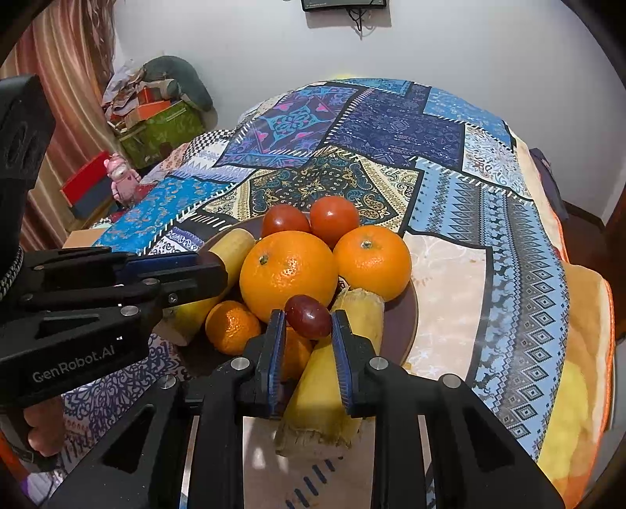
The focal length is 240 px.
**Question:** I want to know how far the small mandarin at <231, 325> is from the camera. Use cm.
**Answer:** 14.2 centimetres or so.

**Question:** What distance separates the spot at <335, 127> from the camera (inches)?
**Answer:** 13.4 inches or so.

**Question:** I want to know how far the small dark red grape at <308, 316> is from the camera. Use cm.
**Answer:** About 11.5 centimetres from the camera.

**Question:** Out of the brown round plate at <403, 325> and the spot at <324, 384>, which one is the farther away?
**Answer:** I'd go with the brown round plate at <403, 325>.

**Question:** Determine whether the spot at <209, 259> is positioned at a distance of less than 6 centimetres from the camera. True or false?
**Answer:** False.

